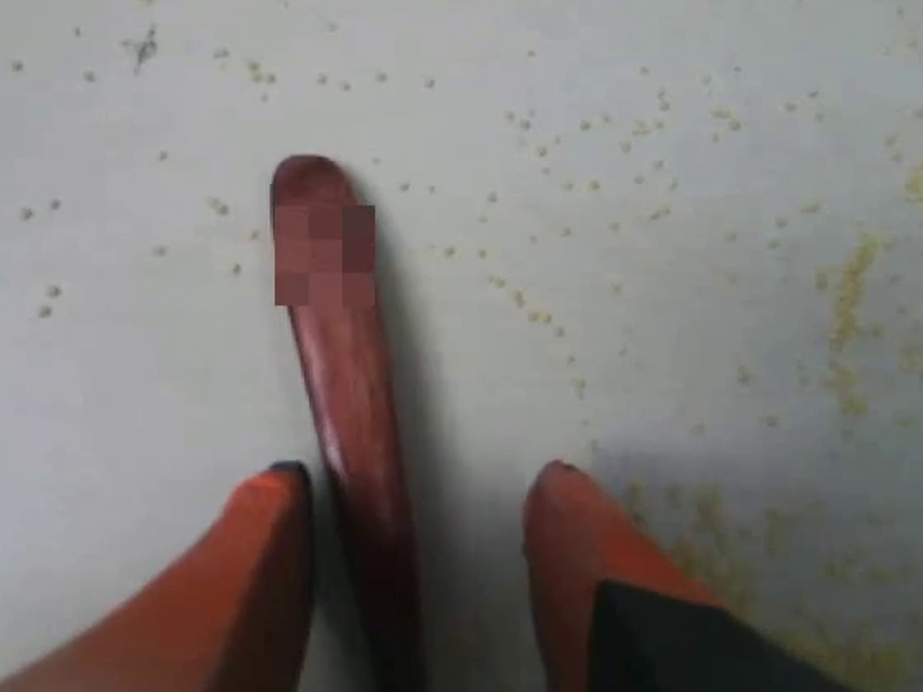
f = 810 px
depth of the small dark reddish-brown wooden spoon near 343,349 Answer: approximately 11.9 cm
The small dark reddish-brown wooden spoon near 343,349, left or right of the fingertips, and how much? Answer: left 1.3 cm
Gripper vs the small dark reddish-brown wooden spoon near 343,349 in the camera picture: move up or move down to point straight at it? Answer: up
